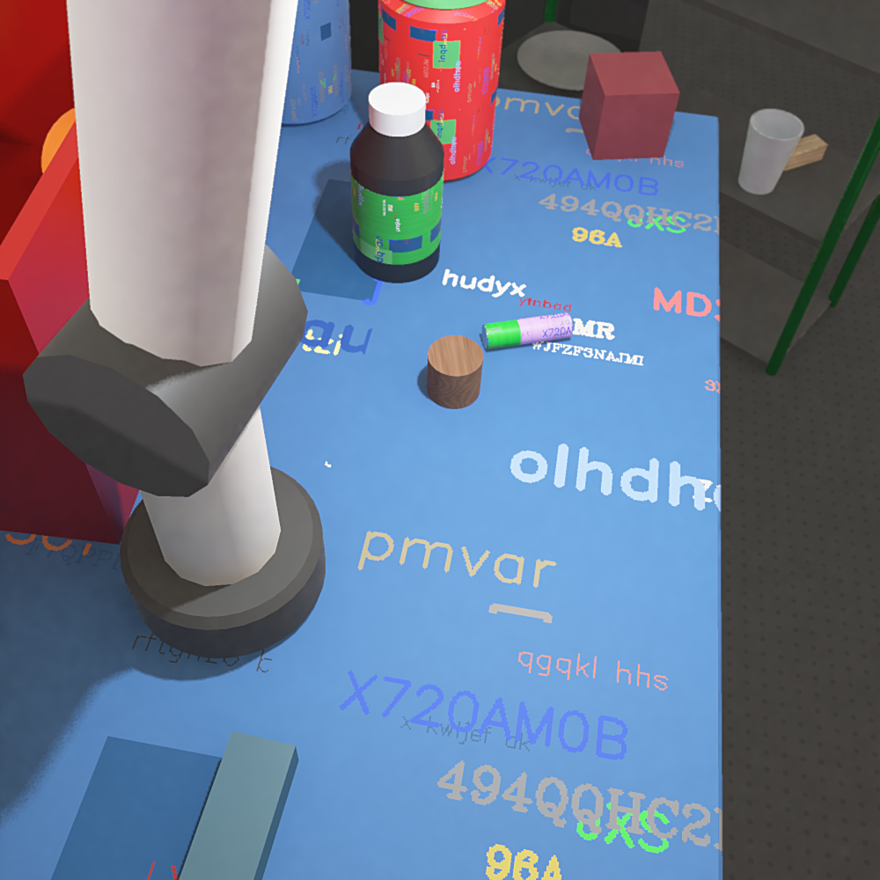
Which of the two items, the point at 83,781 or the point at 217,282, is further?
the point at 83,781

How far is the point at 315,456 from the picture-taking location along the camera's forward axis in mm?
503

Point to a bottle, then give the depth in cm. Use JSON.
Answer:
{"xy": [397, 187], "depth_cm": 53.0}

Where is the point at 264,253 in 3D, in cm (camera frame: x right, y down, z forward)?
(-6.0, -6.4, 33.4)

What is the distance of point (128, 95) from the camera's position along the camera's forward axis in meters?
0.222

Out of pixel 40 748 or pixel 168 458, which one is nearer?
pixel 168 458

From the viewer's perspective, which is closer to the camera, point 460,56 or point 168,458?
point 168,458

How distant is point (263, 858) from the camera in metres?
0.372

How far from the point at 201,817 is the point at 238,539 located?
0.352ft

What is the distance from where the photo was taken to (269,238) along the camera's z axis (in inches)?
23.86

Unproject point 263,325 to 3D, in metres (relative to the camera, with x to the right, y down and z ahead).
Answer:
(-0.060, -0.039, 0.329)

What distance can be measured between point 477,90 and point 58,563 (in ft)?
1.197

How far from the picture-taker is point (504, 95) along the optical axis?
0.711 m

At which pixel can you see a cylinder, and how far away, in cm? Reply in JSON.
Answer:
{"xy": [454, 371], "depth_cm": 50.7}

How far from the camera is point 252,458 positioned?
0.369 meters

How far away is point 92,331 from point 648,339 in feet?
1.145

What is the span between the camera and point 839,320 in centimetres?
180.4

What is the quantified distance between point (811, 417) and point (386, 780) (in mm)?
1425

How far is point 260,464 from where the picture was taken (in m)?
0.380
